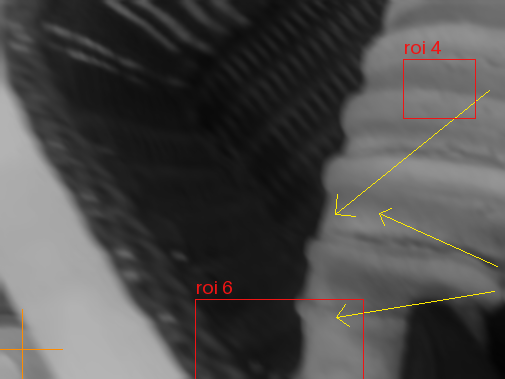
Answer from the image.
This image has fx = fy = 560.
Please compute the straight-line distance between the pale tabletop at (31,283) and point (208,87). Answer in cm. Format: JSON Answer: {"result_cm": 13.2}
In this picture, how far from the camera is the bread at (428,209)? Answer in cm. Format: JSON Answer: {"result_cm": 12.3}
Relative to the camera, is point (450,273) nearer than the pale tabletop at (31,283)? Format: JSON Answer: {"result": true}
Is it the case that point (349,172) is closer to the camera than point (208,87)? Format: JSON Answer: {"result": true}
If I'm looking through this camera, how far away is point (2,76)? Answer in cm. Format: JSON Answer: {"result_cm": 31.1}
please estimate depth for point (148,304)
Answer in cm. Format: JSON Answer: {"result_cm": 16.5}
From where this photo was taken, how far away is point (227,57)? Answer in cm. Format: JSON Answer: {"result_cm": 26.4}
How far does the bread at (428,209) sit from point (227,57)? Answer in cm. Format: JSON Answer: {"result_cm": 16.3}
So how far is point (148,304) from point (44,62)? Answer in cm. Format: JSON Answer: {"result_cm": 9.1}
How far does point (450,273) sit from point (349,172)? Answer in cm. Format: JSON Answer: {"result_cm": 3.3}
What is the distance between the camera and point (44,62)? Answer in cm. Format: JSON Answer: {"result_cm": 19.2}
